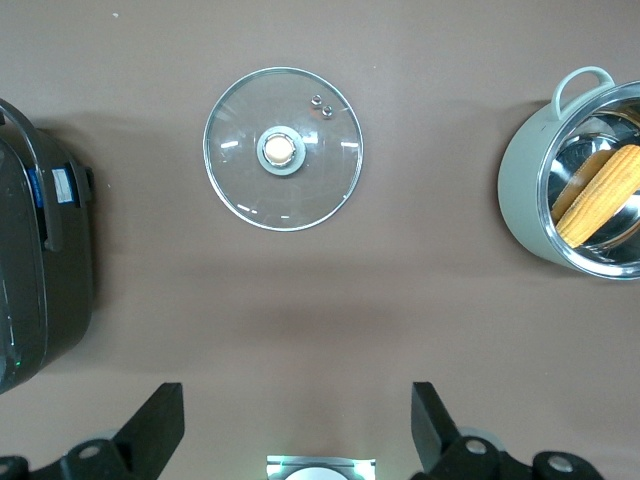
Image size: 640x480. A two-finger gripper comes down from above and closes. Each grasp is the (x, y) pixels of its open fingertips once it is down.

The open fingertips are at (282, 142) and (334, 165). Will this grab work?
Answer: No

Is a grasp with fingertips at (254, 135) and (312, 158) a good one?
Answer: Yes

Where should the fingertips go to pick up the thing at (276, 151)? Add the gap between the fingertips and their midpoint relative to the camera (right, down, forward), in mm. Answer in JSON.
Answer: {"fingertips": [[254, 142], [308, 159]], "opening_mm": 82, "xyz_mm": [-60, -134, 559]}

